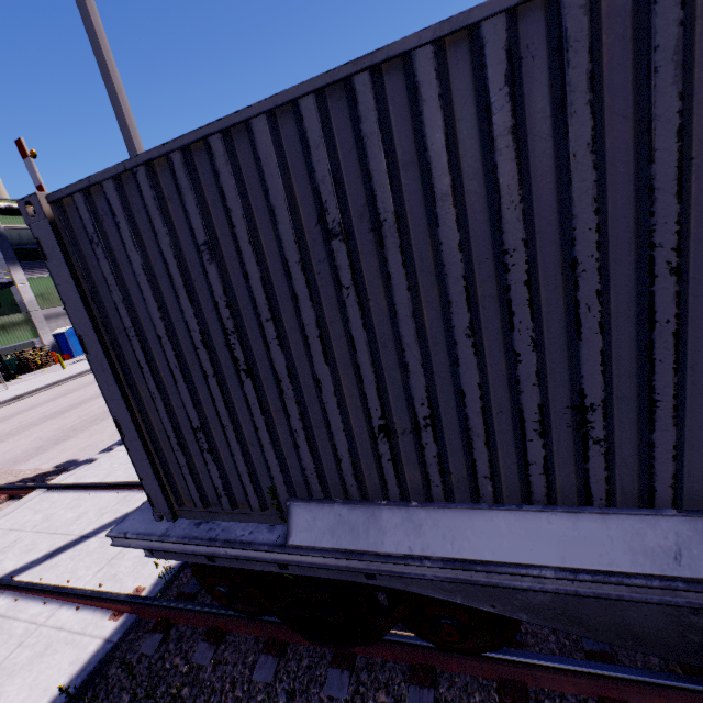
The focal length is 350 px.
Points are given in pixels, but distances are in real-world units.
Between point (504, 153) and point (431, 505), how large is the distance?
193cm

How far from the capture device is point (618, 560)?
1.78 m

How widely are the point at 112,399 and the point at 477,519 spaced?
275 centimetres

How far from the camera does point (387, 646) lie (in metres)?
2.99

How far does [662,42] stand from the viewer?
4.19ft

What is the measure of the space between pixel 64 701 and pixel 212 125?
197 inches

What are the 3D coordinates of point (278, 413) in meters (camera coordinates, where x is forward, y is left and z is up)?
(2.39, 0.50, -0.42)

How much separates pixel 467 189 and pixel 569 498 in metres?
1.74

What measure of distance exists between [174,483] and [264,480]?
897mm

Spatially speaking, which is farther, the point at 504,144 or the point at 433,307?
the point at 433,307

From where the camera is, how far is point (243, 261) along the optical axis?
2072 mm

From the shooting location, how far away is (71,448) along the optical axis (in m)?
10.4

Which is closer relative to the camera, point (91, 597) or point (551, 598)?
point (551, 598)

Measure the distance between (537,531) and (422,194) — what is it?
189cm

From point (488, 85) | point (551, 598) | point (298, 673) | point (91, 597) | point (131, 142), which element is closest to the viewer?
point (488, 85)

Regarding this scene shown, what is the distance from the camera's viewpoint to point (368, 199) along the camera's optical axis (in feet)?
5.82

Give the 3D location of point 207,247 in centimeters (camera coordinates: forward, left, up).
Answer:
(212, 87, 62)

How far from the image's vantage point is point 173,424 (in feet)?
8.84

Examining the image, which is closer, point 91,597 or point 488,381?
point 488,381

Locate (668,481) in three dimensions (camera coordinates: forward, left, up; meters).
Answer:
(1.74, -1.57, -0.65)

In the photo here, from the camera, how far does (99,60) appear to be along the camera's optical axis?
5172 mm

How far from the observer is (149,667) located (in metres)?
3.45

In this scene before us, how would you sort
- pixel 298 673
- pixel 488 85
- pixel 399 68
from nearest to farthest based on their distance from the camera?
pixel 488 85, pixel 399 68, pixel 298 673
